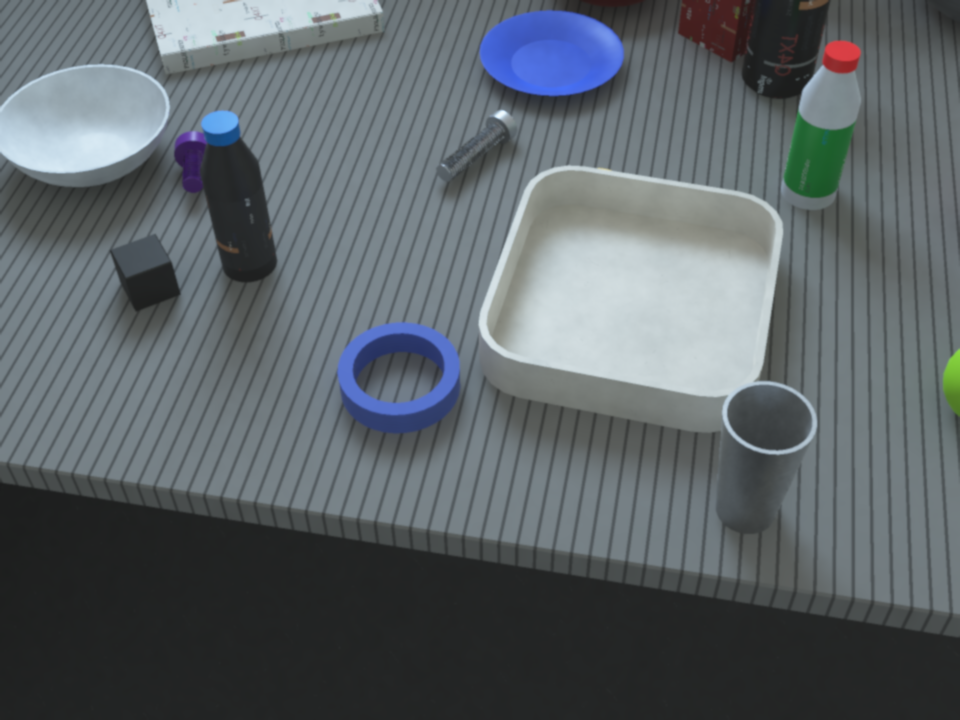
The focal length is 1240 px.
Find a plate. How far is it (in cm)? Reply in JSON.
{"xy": [551, 53], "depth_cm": 133.7}
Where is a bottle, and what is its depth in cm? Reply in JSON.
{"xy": [823, 130], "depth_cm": 110.4}
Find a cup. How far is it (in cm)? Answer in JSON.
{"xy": [754, 469], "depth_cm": 86.4}
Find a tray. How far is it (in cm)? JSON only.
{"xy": [631, 296], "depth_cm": 109.7}
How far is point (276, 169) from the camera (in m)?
1.222
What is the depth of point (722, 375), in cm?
103.5
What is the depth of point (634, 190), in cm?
114.7
